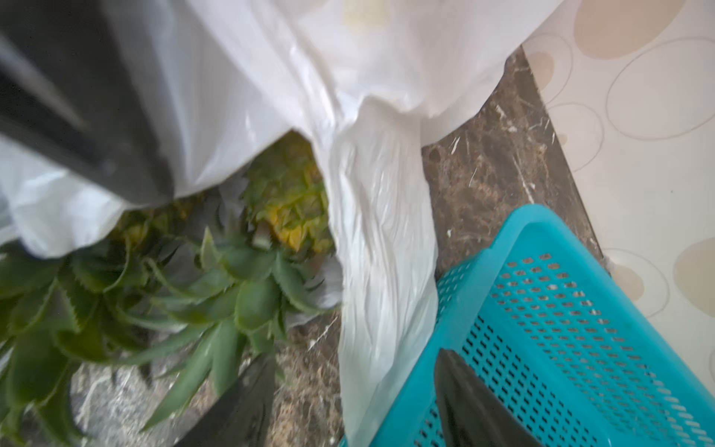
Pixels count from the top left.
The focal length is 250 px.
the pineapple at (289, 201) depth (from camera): 14.5 cm
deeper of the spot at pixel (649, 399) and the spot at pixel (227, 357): The spot at pixel (649, 399)
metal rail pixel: Metal rail not found
